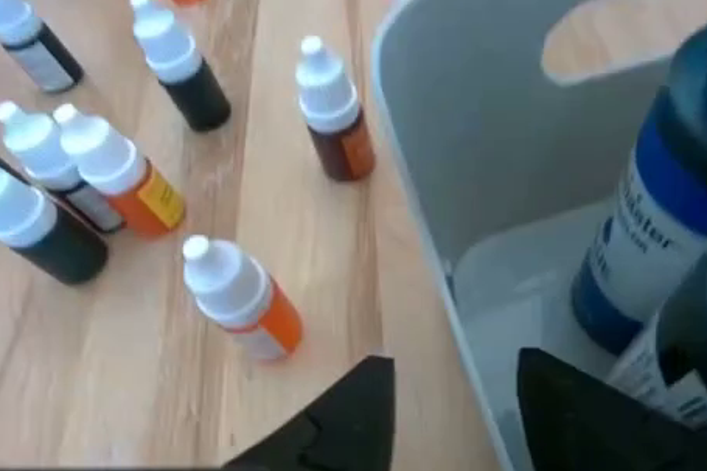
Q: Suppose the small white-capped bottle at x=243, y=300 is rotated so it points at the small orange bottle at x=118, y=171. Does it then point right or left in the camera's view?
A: left
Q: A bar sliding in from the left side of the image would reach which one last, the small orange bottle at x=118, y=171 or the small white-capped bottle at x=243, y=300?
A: the small white-capped bottle
